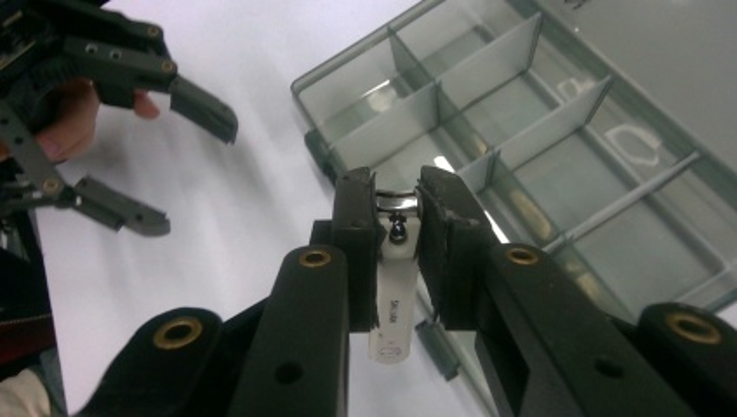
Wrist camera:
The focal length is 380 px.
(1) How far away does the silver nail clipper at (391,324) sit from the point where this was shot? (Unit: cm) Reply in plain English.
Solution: It's roughly 11.4 cm from the lens.
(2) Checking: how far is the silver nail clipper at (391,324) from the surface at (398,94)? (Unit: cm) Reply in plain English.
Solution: Looks like 16.6 cm.
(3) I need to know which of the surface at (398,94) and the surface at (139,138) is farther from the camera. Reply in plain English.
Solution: The surface at (139,138) lies farther out.
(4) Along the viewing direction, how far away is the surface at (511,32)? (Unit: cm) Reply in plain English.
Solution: That's 18.8 cm.
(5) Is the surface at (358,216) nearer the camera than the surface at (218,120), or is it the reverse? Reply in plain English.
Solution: the surface at (358,216)
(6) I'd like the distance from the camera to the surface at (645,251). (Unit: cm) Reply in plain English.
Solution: It's about 18.0 cm away.
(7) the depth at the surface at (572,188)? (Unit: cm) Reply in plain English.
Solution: Around 19.6 cm.
